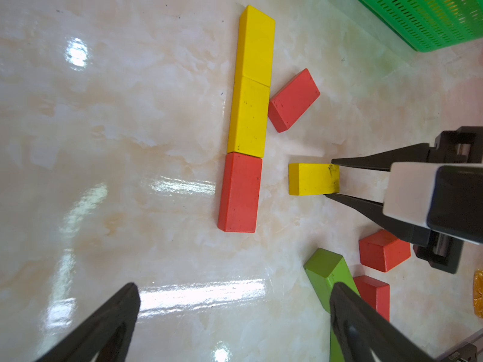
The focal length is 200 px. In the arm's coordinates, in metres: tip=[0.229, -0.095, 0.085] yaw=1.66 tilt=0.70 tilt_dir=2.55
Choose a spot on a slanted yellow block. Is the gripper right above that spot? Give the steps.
Slanted yellow block: at (313, 179)
Where the gripper would land: (193, 250)
Gap right in the picture ≈ 0.114 m
Gap up in the picture ≈ 0.054 m
Picture right, in the arm's axes = (cos(yaw), sin(yaw)) = (cos(1.66), sin(1.66)) = (-0.089, 0.996)
Picture up, in the arm's axes = (-sin(yaw), cos(yaw)) = (-0.996, -0.089)
Move = gap right × picture right + gap up × picture up = 0.114 × (-0.089, 0.996) + 0.054 × (-0.996, -0.089) = (-0.064, 0.109) m
Goal = tip + move = (0.229, -0.095) + (-0.064, 0.109) = (0.165, 0.014) m
Length of the move = √((-0.064)² + 0.109²) = 0.126 m
Lined up (within 0.02 m)? 0.126 ≥ 0.02, so no
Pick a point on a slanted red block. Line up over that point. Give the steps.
Slanted red block: at (384, 252)
Where the gripper would land: (193, 250)
Gap right in the picture ≈ 0.212 m
Gap up in the picture ≈ -0.022 m
Picture right, in the arm's axes = (cos(yaw), sin(yaw)) = (cos(1.66), sin(1.66)) = (-0.089, 0.996)
Picture up, in the arm's axes = (-sin(yaw), cos(yaw)) = (-0.996, -0.089)
Move = gap right × picture right + gap up × picture up = 0.212 × (-0.089, 0.996) + (-0.022) × (-0.996, -0.089) = (0.003, 0.213) m
Goal = tip + move = (0.229, -0.095) + (0.003, 0.213) = (0.232, 0.118) m
Length of the move = √(0.003² + 0.213²) = 0.213 m
Already lined up (within 0.02 m)? 0.213 ≥ 0.02, so no
